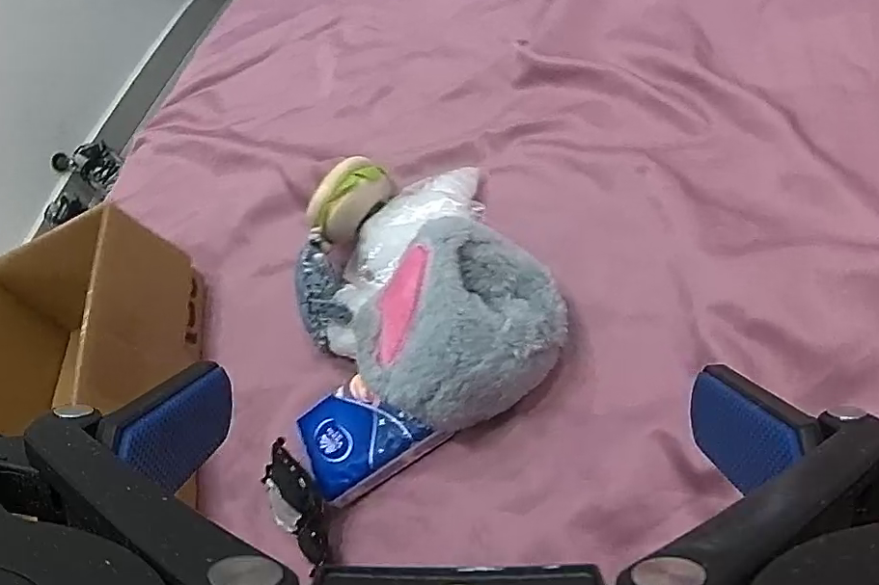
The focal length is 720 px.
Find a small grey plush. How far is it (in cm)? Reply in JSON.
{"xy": [463, 332], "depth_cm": 27.6}
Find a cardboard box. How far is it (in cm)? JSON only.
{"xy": [98, 309], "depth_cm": 35.2}
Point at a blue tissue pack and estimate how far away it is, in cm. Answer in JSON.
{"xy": [355, 440], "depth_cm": 32.1}
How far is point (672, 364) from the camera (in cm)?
28.8
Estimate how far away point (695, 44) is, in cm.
39.3
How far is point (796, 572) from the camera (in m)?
0.053
